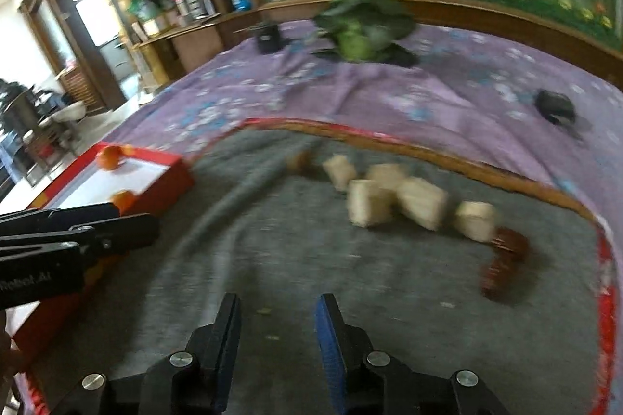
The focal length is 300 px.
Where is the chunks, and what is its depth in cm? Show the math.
Position in the image: (372, 201)
Opposite edges: (371, 179), (371, 227)
Apparent span = 227 - 179 = 48 px
Real span ≈ 3.1 cm
Depth = focal length · real span / apparent span = 300 · 3.1 / 48 = 19.4 cm
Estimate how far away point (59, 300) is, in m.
0.193
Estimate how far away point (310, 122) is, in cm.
28.2
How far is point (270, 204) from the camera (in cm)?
23.5
